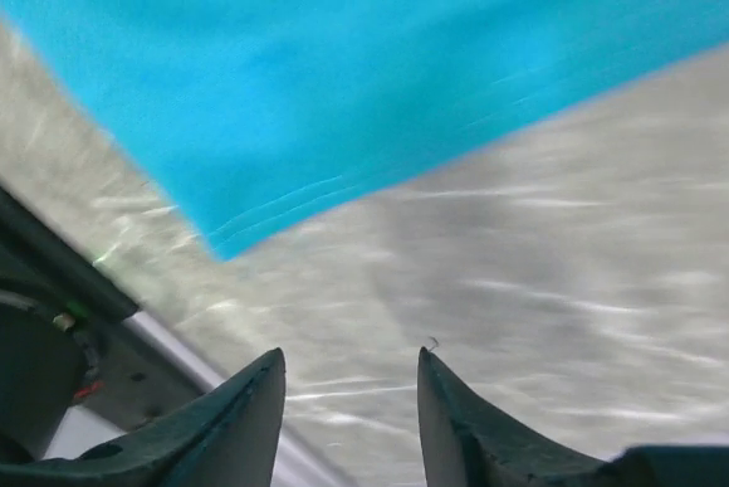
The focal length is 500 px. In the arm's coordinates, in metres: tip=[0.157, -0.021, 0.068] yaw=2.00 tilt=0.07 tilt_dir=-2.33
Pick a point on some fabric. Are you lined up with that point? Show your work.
Fabric: at (269, 112)
Spot straight below the gripper: (358, 230)
Gap right in the image ≈ -0.027 m
Gap up in the image ≈ 0.049 m
Image right, in the arm's axes = (cos(yaw), sin(yaw)) = (cos(2.00), sin(2.00)) = (-0.416, 0.909)
Image up, in the arm's axes = (-sin(yaw), cos(yaw)) = (-0.909, -0.416)
Move = gap right × image right + gap up × image up = -0.027 × (-0.416, 0.909) + 0.049 × (-0.909, -0.416) = (-0.033, -0.045) m
New position = tip + move = (0.157, -0.021) + (-0.033, -0.045) = (0.124, -0.066) m
Distance to move = √((-0.033)² + (-0.045)²) = 0.056 m
Lined up (within 0.02 m)? 0.056 ≥ 0.02, so no
